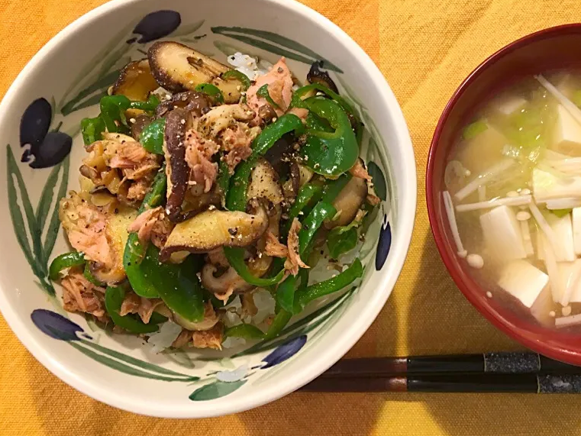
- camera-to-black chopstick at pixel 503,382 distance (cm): 33.1
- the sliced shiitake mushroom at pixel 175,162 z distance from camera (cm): 26.0
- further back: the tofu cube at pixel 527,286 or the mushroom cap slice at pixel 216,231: tofu cube
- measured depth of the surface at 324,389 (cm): 33.2
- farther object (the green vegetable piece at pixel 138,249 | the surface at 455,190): surface at 455,190
